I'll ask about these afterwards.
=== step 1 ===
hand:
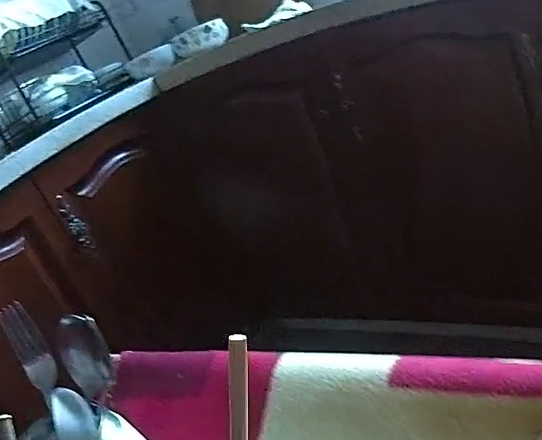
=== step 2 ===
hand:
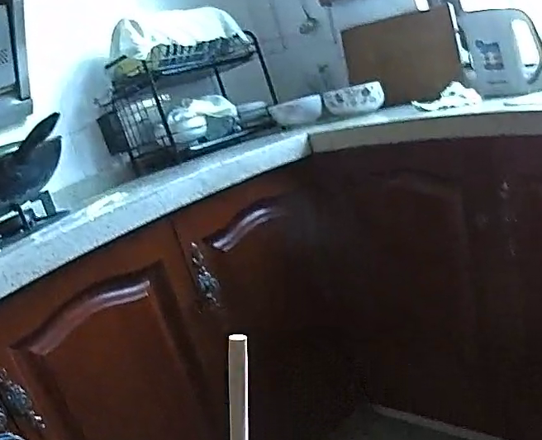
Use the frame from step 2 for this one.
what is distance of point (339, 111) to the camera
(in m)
1.293 m.
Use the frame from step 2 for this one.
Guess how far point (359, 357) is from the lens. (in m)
1.231 m.
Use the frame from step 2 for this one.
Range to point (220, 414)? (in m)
0.947 m.
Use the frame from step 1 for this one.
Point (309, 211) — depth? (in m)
1.132 m.
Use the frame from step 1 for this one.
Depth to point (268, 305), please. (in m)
1.363 m.
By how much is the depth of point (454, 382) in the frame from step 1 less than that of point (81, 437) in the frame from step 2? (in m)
0.438 m.
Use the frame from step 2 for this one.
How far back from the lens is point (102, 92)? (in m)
1.367 m.
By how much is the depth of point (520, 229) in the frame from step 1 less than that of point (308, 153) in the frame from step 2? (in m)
0.224 m.
